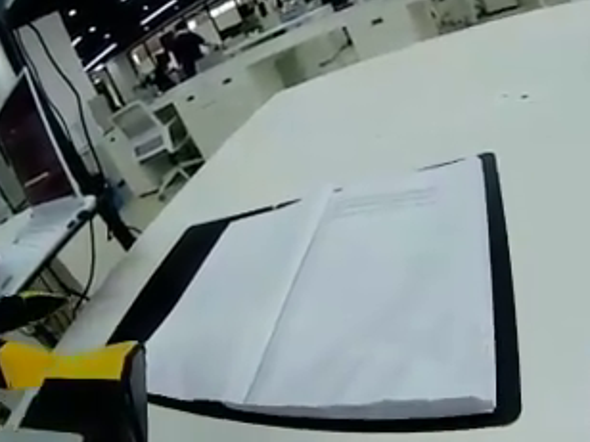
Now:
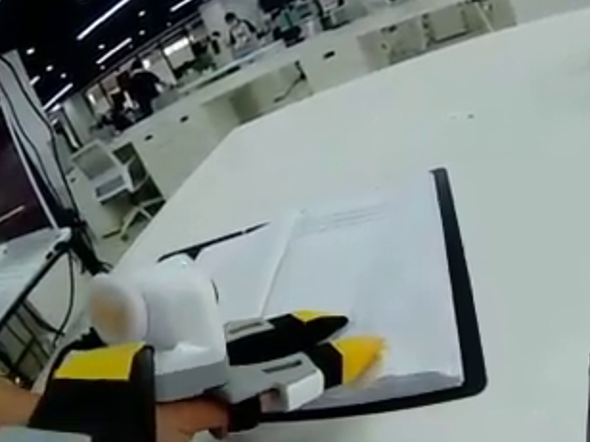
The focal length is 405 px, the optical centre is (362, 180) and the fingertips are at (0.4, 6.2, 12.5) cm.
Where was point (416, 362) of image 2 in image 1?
[447, 380]
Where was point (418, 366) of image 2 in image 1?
[450, 387]
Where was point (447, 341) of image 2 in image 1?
[482, 356]
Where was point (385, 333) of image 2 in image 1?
[417, 337]
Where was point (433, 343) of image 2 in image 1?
[467, 357]
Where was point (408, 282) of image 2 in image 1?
[446, 278]
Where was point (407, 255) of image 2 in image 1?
[446, 246]
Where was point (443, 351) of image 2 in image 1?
[477, 368]
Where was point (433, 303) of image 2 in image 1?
[471, 305]
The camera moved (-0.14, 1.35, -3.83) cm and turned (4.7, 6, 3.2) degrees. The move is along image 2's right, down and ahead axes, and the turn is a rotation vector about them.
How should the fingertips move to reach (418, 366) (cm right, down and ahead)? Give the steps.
In image 1: (450, 387)
Lens distortion: too large to triangulate
Depth by eye ≈ 25.7 cm
Right of the camera ≈ 3.8 cm
Down from the camera ≈ 12.8 cm
From the fingertips = (right, down, depth) - fingertips = (3.8, 12.8, 25.7) - (0.4, 6.2, 12.5) = (3.4, 6.6, 13.2) cm
Between the fingers? no
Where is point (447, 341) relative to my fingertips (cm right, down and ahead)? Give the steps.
In image 1: (482, 356)
Lens distortion: too large to triangulate
Depth by eye ≈ 26.8 cm
Right of the camera ≈ 6.0 cm
Down from the camera ≈ 11.5 cm
From the fingertips = (right, down, depth) - fingertips = (6.0, 11.5, 26.8) - (0.4, 6.2, 12.5) = (5.6, 5.3, 14.3) cm
Between the fingers? no
